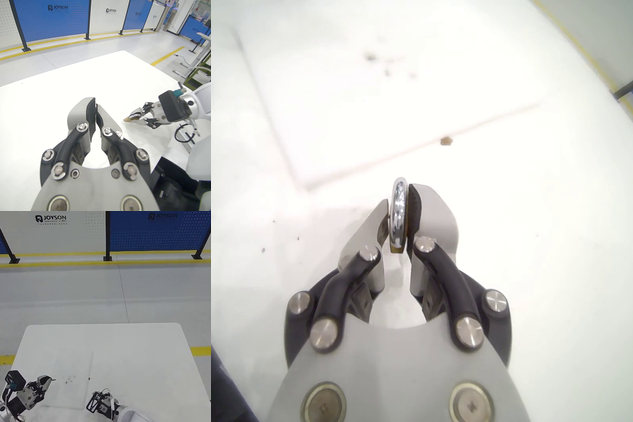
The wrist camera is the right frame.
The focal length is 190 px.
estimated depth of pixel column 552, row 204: 22.1 cm.
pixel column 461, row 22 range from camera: 25.2 cm.
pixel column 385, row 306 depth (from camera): 14.7 cm.
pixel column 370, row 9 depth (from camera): 20.9 cm.
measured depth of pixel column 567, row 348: 18.8 cm.
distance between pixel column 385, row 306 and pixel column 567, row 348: 18.2 cm.
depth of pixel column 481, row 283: 17.4 cm.
